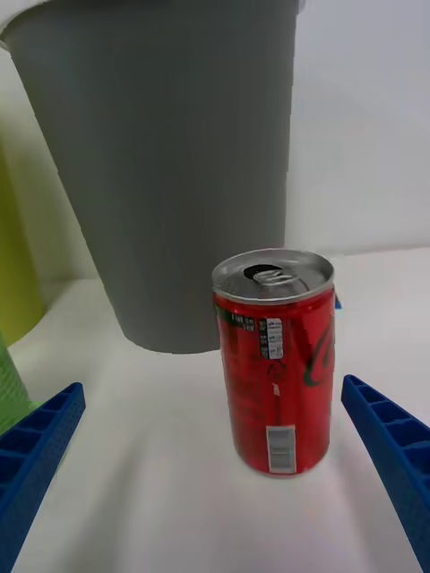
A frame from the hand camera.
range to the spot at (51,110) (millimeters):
208
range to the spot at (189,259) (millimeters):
243
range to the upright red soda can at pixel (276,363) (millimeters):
142
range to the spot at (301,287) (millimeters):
136
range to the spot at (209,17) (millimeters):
178
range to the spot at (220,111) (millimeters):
203
